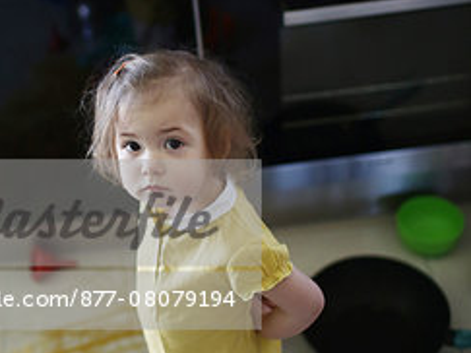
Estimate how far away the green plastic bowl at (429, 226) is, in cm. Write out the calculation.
Opposite edges: (395, 225), (464, 225)
Actual size ≈ 14.8 cm
Size in pixels = 464 - 395 = 69 px
Focal length ≈ 760 px
Distance from the camera = focal length × actual size / size in pixels = 760 × 14.8 / 69 = 163.0 cm
